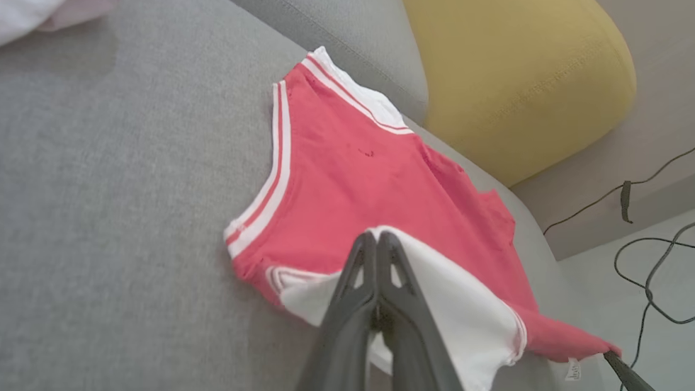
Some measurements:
Question: How far off is the spot at pixel (239, 107) from whoever took this picture in centimeters? Tell me briefly.
Answer: Looking through the camera, the spot at pixel (239, 107) is about 26.1 centimeters away.

Question: How far off is the spot at pixel (103, 210) from whoever took this picture in centimeters? Tell me briefly.
Answer: Looking through the camera, the spot at pixel (103, 210) is about 16.9 centimeters away.

Question: How far off is the spot at pixel (625, 320) from whoever took this picture in centimeters? Tell me briefly.
Answer: Looking through the camera, the spot at pixel (625, 320) is about 84.3 centimeters away.

Question: How far off is the spot at pixel (604, 8) from whoever took this picture in centimeters? Tell me briefly.
Answer: Looking through the camera, the spot at pixel (604, 8) is about 87.3 centimeters away.

Question: How far off is the spot at pixel (123, 63) from whoever took this picture in centimeters? Tell me briefly.
Answer: Looking through the camera, the spot at pixel (123, 63) is about 21.6 centimeters away.

Question: How far off is the spot at pixel (540, 13) from whoever took this picture in centimeters? Tell me briefly.
Answer: Looking through the camera, the spot at pixel (540, 13) is about 66.1 centimeters away.

Question: What distance is the spot at pixel (18, 282) from the camera at in centimeters? Tell me briefly.
Answer: The distance between the lens and the spot at pixel (18, 282) is 13.7 centimeters.

Question: Find the distance between the spot at pixel (604, 8) and the spot at pixel (18, 282). Measure in centimeters. Tell me briefly.
Answer: Going straight from the spot at pixel (604, 8) to the spot at pixel (18, 282) covers 121.9 centimeters.

